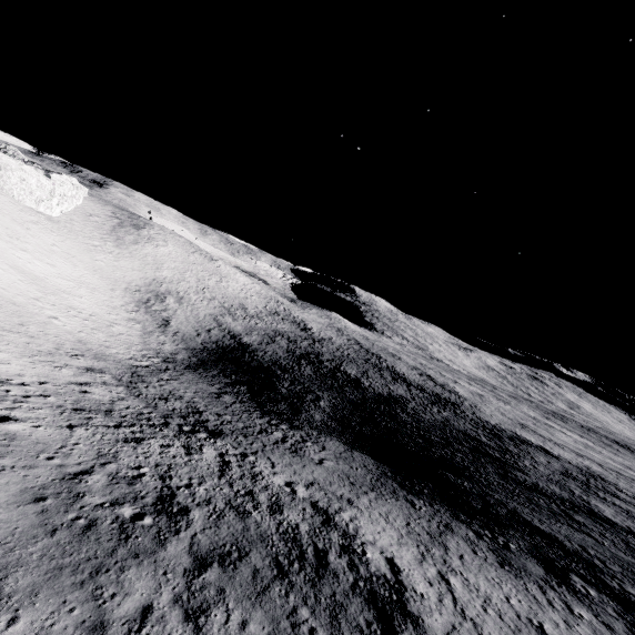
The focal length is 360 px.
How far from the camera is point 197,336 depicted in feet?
219

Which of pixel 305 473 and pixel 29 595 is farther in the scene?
pixel 305 473

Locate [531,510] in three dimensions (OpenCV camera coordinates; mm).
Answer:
(19421, 17581, 30757)

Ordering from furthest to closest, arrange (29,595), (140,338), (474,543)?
1. (140,338)
2. (474,543)
3. (29,595)

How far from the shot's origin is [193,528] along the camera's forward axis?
13952 millimetres

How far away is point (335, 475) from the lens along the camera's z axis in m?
27.6

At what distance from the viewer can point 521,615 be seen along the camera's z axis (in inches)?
602

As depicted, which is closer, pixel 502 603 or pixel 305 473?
pixel 502 603

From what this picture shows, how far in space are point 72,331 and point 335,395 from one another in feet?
120

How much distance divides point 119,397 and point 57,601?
22.4m

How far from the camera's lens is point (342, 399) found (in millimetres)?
56345

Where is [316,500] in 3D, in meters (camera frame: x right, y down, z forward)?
(-0.01, 11.35, 21.49)

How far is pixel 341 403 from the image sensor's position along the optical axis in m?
54.0

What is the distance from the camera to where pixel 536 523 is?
28010 millimetres

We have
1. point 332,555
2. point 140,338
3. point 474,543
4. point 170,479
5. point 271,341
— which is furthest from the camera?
point 271,341

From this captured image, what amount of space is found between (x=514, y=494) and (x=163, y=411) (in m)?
34.0

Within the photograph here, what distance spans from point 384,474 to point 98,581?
26075 millimetres

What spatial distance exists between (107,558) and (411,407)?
2219 inches

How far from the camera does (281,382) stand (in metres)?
56.9

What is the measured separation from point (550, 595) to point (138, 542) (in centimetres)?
2071

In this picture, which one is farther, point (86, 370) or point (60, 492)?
point (86, 370)

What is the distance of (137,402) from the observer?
29790 mm

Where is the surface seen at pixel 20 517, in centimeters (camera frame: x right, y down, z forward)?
(-917, 625, 1114)
